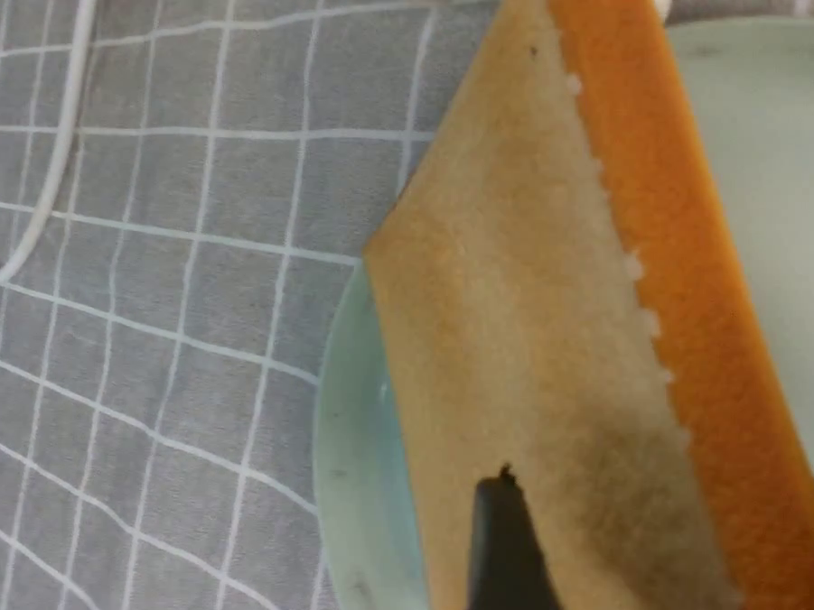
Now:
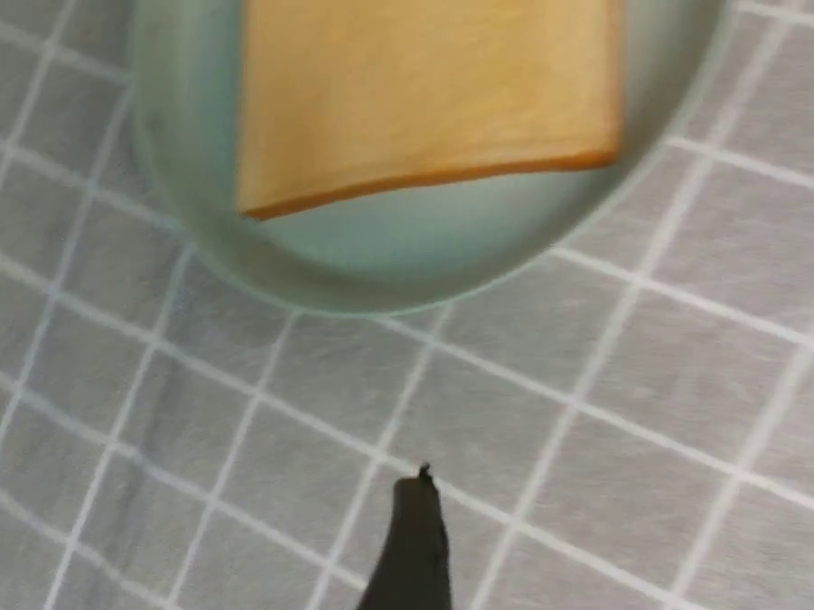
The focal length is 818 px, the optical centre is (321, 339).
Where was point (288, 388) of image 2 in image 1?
out of view
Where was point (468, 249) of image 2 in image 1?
out of view
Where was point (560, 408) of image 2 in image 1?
out of view
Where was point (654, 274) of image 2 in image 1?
out of view
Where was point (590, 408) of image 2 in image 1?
out of view
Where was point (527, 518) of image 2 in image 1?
out of view
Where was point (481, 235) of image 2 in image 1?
out of view
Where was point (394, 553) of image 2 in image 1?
on the gripper
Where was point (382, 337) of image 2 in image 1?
out of view
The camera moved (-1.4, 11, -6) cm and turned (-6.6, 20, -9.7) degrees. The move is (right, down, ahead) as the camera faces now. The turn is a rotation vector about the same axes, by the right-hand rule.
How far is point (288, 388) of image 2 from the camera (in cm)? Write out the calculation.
In image 1: out of view, so can't triangulate
Depth ≈ 27.7 cm
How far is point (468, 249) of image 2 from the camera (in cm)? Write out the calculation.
In image 1: out of view, so can't triangulate
Depth ≈ 25.5 cm
